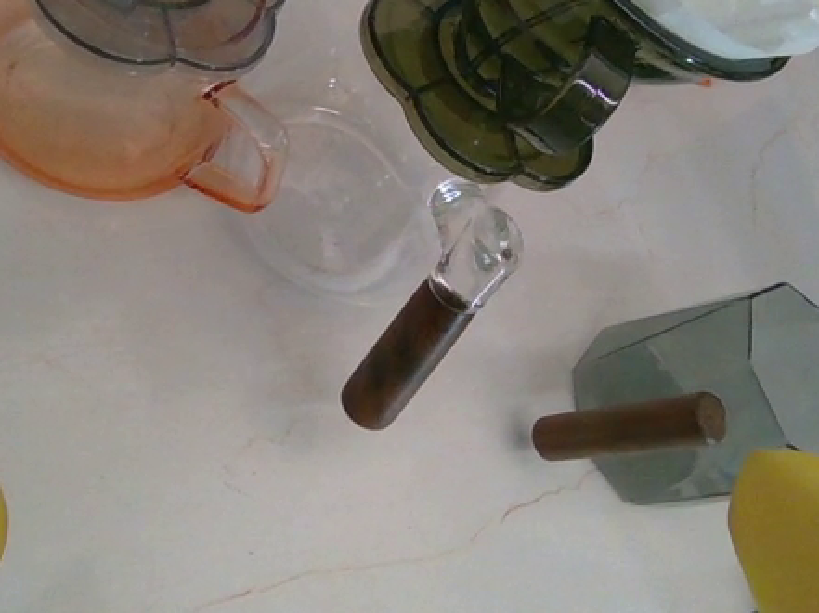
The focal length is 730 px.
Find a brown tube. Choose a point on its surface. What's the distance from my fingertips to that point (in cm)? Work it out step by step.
Where the fingertips would meet: at (365, 490), depth ≈ 9.4 cm
Brown tube: at (680, 422), depth ≈ 26.6 cm
Forward = object depth - fingertip depth = 26.6 - 9.4 = 17.2 cm
Right of the fingertips ≈ 11.8 cm
Down from the fingertips ≈ 4.0 cm
Straight-line distance = √(forward² + right² + down²) = √(17.2² + 11.8² + 4.0²) = 21.2 cm
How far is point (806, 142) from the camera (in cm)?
60.7
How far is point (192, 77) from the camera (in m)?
0.22
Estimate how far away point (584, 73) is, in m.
0.17
